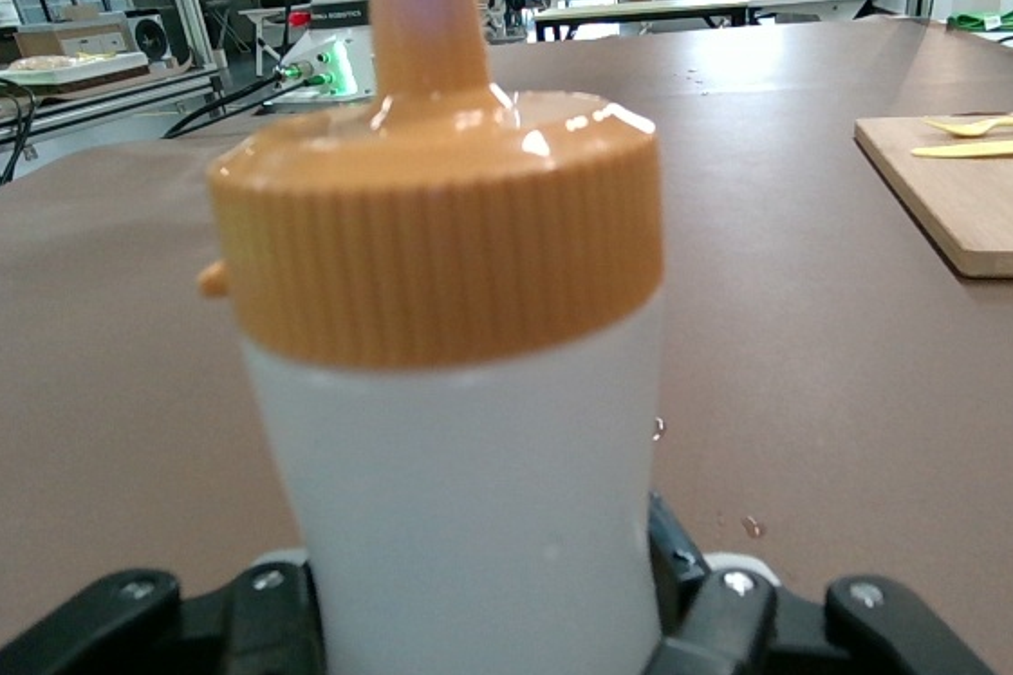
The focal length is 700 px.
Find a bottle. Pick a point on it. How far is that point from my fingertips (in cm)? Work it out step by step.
Where the fingertips would meet: at (525, 513), depth: about 16.4 cm
Bottle: at (441, 269), depth: about 7.7 cm
Forward = object depth - fingertip depth = 7.7 - 16.4 = -8.7 cm
Right of the fingertips: about -0.4 cm
Down from the fingertips: about -5.9 cm
Total distance = sqrt(forward^2 + right^2 + down^2) = sqrt((-8.7)^2 + (-0.4)^2 + (-5.9)^2) = 10.5 cm
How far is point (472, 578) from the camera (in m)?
0.09
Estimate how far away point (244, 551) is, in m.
0.24
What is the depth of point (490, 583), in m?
0.09
